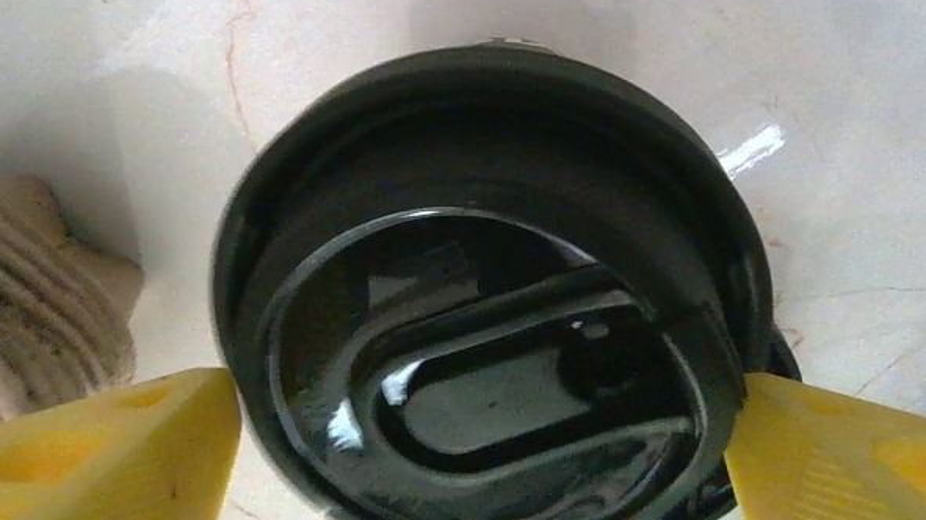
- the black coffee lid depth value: 8.3cm
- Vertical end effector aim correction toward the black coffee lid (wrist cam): Up
